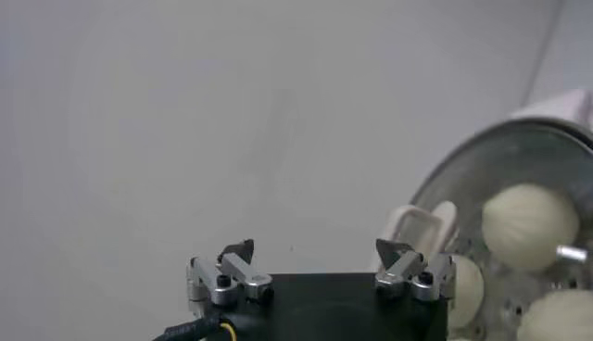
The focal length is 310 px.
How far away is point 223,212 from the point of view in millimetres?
563

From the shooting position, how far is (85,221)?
54.6 cm

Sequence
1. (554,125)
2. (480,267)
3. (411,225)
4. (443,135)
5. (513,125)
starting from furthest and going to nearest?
(443,135)
(411,225)
(480,267)
(513,125)
(554,125)

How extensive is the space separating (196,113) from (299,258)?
331 millimetres

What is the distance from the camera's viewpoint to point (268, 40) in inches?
23.13

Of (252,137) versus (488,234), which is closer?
(488,234)

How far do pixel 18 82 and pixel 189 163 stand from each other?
0.340 metres

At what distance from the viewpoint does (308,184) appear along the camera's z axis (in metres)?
0.576

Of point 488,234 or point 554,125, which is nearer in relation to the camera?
point 554,125

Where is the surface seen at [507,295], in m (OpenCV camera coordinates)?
(0.195, 0.114, 0.282)

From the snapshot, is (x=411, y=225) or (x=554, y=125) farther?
(x=411, y=225)

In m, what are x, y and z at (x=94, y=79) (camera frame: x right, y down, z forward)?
(-0.381, -0.174, 0.559)

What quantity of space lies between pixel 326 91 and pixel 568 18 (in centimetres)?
51.9

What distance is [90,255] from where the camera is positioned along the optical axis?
0.543 meters

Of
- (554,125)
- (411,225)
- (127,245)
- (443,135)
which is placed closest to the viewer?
(554,125)

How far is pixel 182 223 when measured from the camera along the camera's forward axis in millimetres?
557

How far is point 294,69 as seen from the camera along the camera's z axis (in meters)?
0.588

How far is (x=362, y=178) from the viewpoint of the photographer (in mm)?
584

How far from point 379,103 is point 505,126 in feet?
1.078

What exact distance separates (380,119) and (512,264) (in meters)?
0.378

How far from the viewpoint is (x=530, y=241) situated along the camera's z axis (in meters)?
0.249

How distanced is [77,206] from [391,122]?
1.987 feet

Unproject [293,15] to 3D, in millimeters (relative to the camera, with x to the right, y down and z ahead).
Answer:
(-12, -309, 593)
